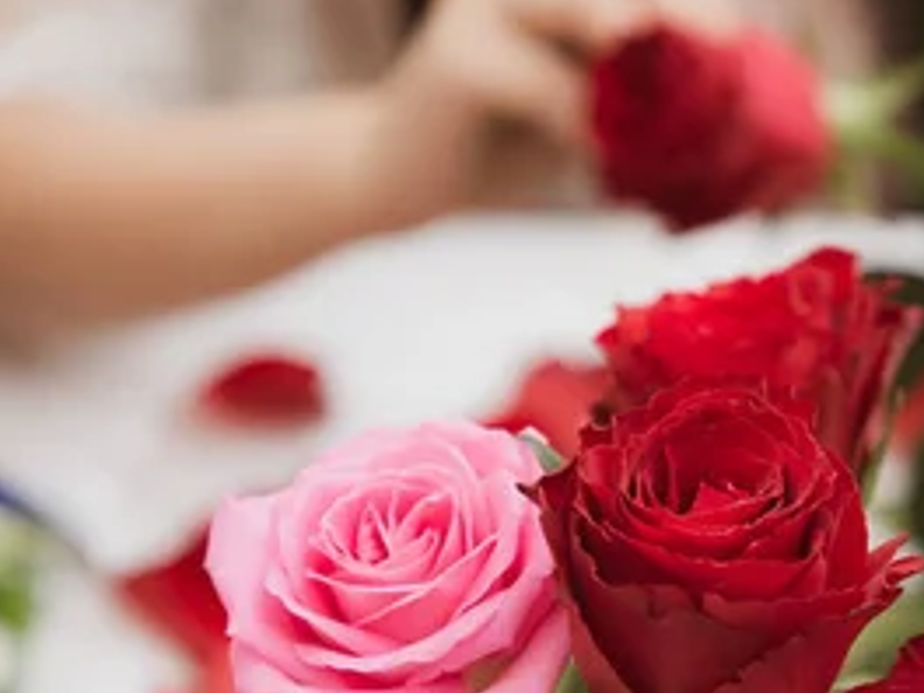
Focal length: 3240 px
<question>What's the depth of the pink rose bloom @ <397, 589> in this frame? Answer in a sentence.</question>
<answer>I'd estimate 528 mm.</answer>
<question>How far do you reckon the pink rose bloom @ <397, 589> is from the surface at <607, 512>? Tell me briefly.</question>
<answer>Around 38 mm, point to point.</answer>
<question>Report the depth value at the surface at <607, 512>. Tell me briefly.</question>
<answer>Looks like 518 mm.</answer>
